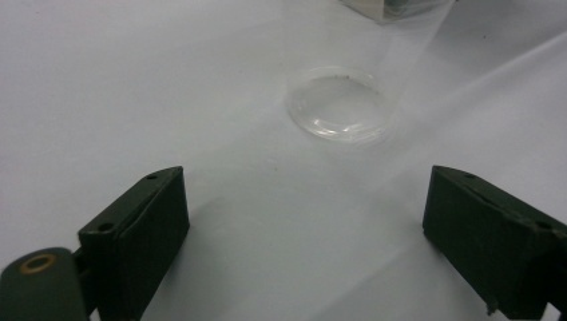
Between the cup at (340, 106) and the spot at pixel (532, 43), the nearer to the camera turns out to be the cup at (340, 106).
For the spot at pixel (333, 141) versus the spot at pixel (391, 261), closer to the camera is the spot at pixel (391, 261).
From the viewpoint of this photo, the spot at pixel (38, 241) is 9.6 cm away.
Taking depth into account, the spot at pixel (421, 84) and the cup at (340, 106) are 4.9 cm apart.
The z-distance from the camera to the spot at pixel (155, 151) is 12.1 cm.
